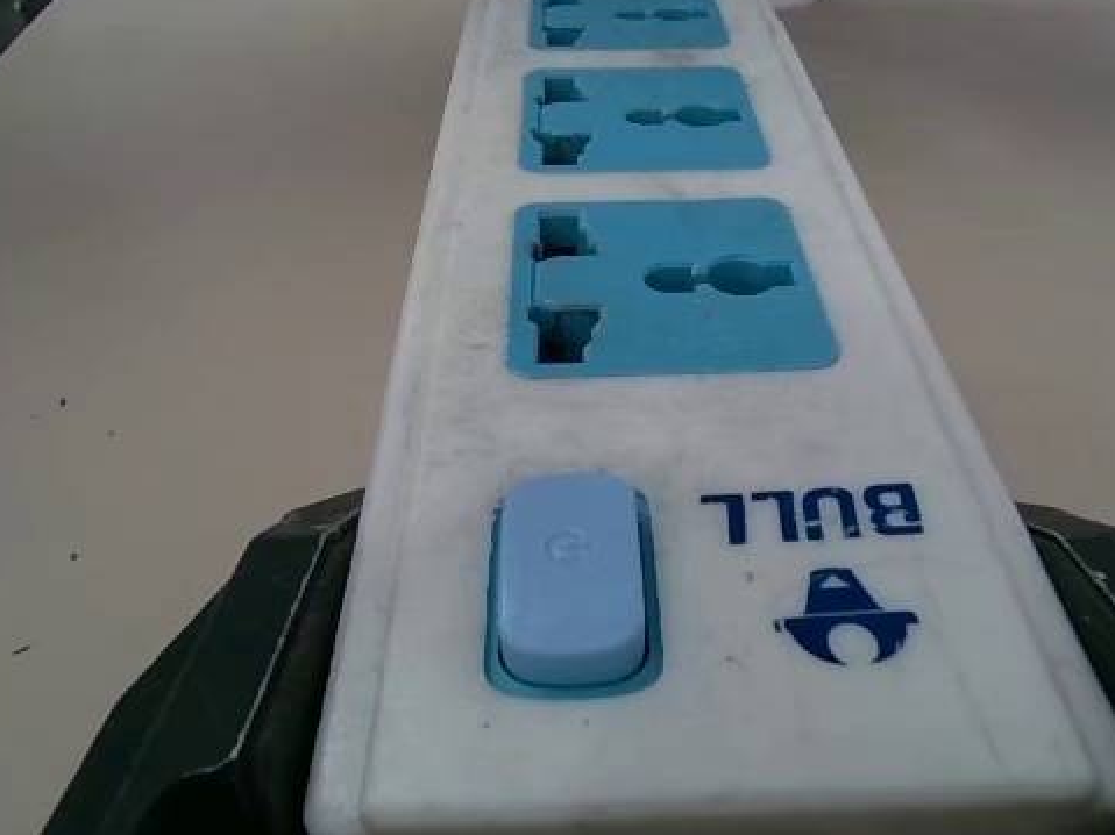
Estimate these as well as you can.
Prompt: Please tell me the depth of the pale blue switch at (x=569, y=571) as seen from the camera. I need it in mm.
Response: 67 mm

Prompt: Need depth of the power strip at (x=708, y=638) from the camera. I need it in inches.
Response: 2.6 in

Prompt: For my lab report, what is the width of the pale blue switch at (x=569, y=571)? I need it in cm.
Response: 1.1 cm

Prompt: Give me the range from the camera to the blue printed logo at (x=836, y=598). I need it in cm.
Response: 6.8 cm

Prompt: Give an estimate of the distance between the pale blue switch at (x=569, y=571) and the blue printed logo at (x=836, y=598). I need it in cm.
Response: 2.0 cm

